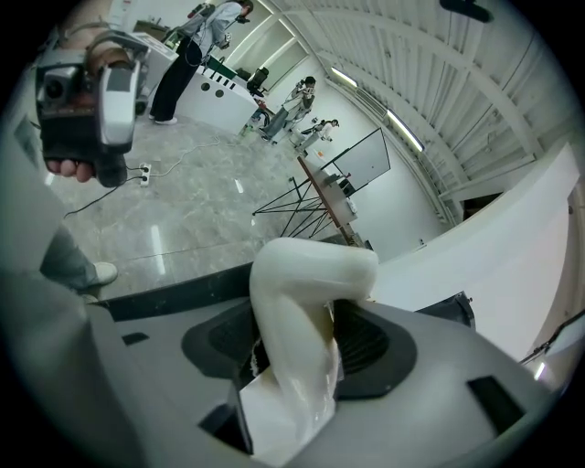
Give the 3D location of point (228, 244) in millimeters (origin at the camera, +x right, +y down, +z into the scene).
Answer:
(-540, 115, 1084)

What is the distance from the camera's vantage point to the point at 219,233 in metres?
1.060

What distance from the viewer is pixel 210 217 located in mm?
1058

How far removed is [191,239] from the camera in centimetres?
86.0

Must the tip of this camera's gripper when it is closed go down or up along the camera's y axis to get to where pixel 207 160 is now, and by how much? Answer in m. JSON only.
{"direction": "up", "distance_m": 0.835}

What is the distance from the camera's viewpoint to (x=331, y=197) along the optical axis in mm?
1100

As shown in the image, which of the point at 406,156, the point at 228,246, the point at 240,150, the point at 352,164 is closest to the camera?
the point at 228,246

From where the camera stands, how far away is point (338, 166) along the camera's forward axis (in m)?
2.233

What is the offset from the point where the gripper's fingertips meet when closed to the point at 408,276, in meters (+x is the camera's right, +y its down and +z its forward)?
(0.584, 0.178, 0.452)

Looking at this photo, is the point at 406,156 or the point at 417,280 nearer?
the point at 417,280

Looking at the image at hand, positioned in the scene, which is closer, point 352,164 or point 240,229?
point 240,229

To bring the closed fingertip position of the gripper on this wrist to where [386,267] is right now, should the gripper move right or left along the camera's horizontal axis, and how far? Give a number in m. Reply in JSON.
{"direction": "right", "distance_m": 0.567}

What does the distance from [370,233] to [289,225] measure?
3332 millimetres

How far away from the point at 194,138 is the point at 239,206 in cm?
106.1

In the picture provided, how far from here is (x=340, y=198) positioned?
139.8cm

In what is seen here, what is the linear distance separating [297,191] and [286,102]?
193.9cm

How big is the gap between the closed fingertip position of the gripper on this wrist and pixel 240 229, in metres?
1.241

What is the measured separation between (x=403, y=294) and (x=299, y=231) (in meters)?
1.525

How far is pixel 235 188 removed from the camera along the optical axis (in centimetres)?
143.1

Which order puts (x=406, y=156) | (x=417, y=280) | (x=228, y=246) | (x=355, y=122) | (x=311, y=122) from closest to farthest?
(x=417, y=280) < (x=228, y=246) < (x=406, y=156) < (x=355, y=122) < (x=311, y=122)

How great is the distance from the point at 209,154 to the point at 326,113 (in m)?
5.136

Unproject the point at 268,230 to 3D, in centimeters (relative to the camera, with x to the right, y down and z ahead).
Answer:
(-28.5, 0.1, 152.6)

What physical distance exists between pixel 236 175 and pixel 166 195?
860 millimetres

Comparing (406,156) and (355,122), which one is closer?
(406,156)

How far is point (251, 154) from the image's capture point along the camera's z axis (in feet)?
6.717

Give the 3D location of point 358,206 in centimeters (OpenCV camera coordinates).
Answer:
(209.8, -79.4, 416.9)

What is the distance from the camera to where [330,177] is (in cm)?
130.4
